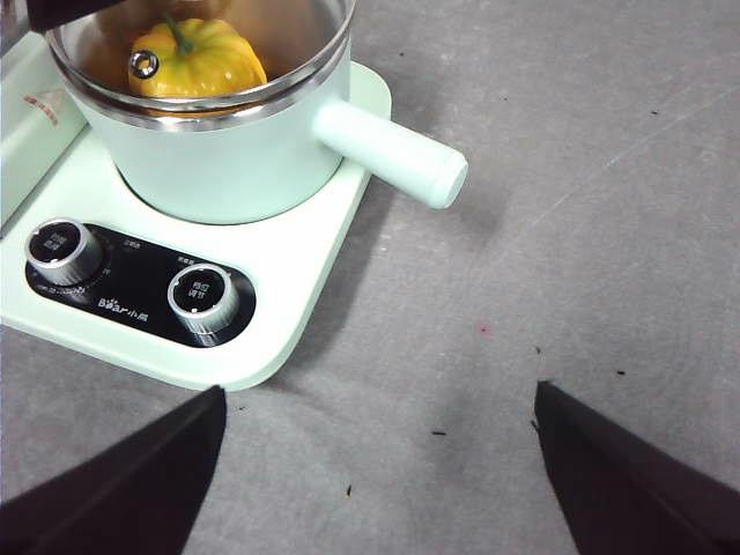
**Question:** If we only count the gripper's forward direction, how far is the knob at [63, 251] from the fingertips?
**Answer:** 163mm

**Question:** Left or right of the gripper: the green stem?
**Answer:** left

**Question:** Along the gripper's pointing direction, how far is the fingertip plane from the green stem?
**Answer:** 239mm

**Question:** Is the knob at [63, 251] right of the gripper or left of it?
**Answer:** left

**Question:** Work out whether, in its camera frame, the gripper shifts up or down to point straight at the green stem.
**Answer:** up

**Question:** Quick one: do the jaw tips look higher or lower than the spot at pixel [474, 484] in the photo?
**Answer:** higher

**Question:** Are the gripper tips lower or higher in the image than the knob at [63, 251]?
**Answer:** lower

